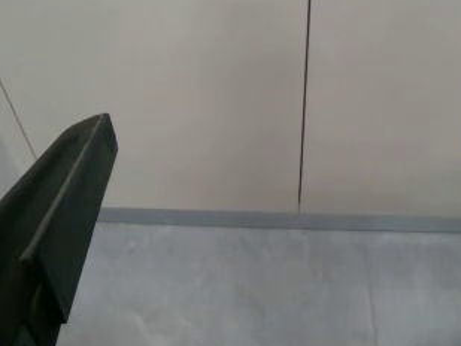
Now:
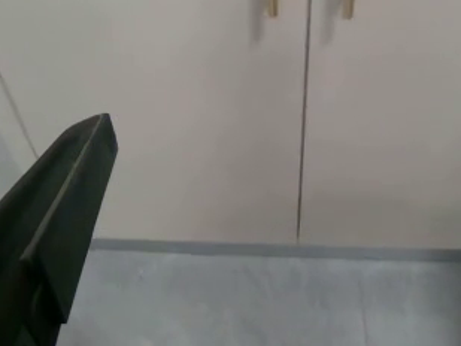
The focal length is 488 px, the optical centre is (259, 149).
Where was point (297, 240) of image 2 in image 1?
[298, 209]
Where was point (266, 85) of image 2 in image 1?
[264, 26]
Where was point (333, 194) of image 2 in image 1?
[337, 154]
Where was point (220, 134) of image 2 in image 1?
[214, 85]
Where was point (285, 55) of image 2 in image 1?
out of view
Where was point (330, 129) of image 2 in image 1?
[335, 77]
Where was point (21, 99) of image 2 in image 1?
out of view
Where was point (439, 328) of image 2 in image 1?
[450, 302]
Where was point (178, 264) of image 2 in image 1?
[171, 236]
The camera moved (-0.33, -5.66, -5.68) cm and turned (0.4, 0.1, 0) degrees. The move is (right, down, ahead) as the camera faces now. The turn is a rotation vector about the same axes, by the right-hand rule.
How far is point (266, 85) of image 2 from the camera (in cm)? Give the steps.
In image 1: (264, 26)
Lens distortion: small
Corrected for the turn = (264, 26) rotated by (-0.4, -0.1, 0) degrees = (263, 30)
Parallax in y = 30 - 85 = -55 px
Pixels from centre = 30 - 149 = -119 px
Depth = (focal length × move down - pixels from centre × move ahead) / parallax = (488 × (-5.66) - (-119) × (-5.68)) / (-55) = (-2762.08 - 675.92) / (-55) = -3438 / (-55) = 62.5 cm
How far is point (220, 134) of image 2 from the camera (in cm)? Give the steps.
In image 1: (214, 85)
Lens distortion: small
Corrected for the turn = (214, 85) rotated by (-0.4, -0.1, 0) degrees = (213, 88)
Parallax in y = 88 - 134 = -46 px
Pixels from centre = 88 - 149 = -61 px
Depth = (focal length × move down - pixels from centre × move ahead) / parallax = (488 × (-5.66) - (-61) × (-5.68)) / (-46) = (-2762.08 - 346.48) / (-46) = -3108.56 / (-46) = 67.6 cm
